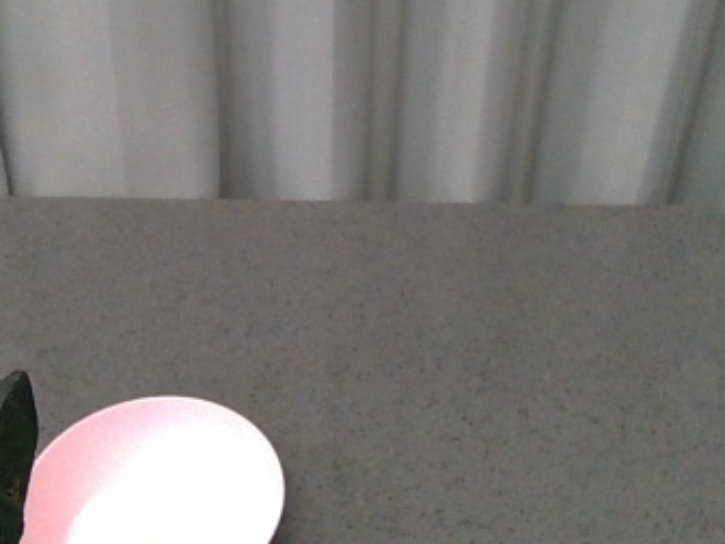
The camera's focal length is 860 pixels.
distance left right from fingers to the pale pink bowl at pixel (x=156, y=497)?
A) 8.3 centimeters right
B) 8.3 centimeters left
B)

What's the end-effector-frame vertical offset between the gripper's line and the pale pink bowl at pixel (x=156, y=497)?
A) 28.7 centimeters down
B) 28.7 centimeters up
A)

